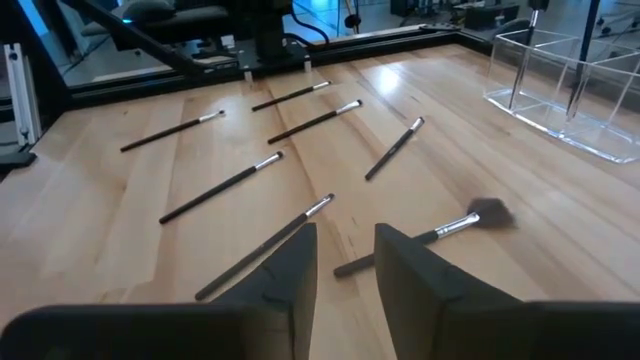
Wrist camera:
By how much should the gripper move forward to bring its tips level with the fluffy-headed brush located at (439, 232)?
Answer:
4.8 inches
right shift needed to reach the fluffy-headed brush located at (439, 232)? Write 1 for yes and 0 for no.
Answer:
1
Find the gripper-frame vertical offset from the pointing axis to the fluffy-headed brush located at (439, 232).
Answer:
down: 2.7 inches
